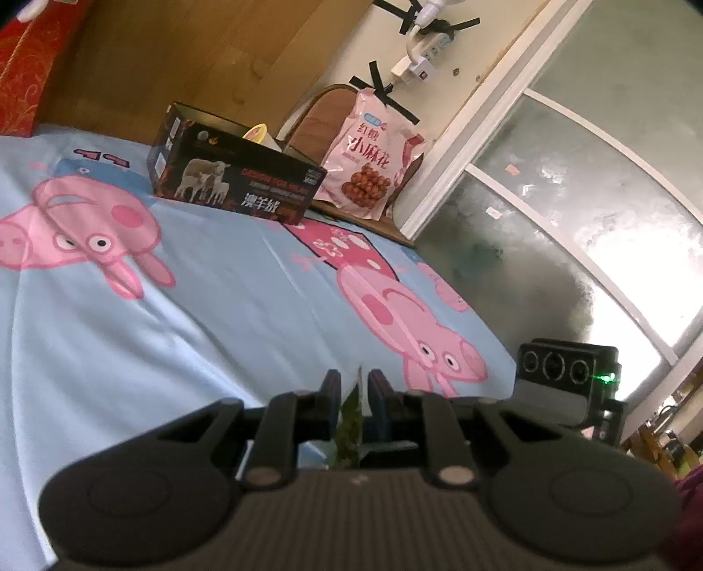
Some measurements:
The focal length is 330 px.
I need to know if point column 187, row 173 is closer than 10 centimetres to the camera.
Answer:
No.
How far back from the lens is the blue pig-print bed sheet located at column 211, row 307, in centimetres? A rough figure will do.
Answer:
21 centimetres.
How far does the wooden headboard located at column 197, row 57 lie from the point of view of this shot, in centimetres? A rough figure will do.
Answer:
34 centimetres.
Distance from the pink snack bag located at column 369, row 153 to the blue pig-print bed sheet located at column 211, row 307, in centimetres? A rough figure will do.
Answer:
46 centimetres.
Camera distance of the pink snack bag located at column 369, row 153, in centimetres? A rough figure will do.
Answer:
56 centimetres.
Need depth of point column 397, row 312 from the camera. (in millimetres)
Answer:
393 millimetres.
